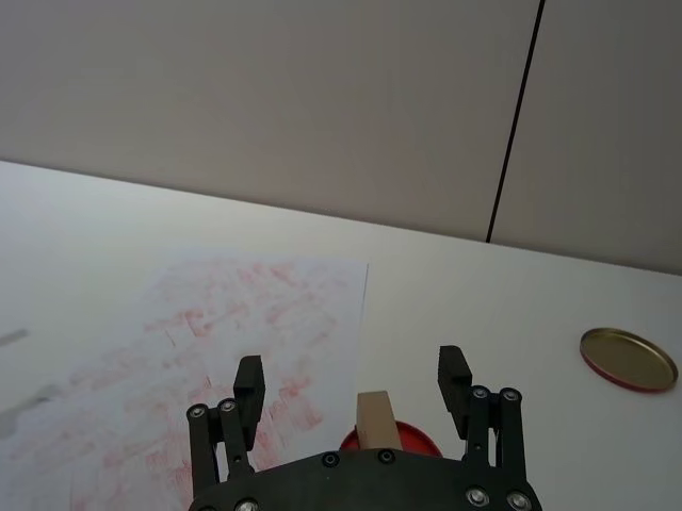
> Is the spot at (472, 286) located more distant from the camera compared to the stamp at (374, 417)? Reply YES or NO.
YES
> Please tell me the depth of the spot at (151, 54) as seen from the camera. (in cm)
Roughly 50.3 centimeters.
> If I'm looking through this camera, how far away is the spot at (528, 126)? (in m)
It's 0.414 meters away.
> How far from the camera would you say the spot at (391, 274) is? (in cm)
The depth is 42.5 centimeters.
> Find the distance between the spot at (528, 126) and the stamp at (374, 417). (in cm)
Best guess: 33.0 centimeters.
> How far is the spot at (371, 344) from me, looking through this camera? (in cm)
I'd say 34.1 centimeters.
